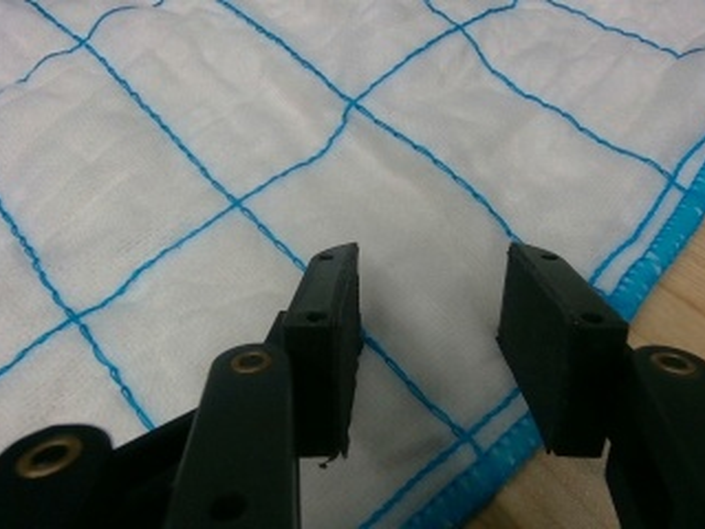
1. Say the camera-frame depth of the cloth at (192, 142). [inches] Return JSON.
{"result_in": 5.7}
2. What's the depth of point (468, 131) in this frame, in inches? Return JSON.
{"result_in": 5.5}
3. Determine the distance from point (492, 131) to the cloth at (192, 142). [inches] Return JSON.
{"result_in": 3.5}
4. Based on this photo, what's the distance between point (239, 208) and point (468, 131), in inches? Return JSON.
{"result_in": 2.7}
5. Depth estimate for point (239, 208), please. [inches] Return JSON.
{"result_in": 5.2}
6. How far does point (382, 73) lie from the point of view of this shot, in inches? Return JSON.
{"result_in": 6.0}
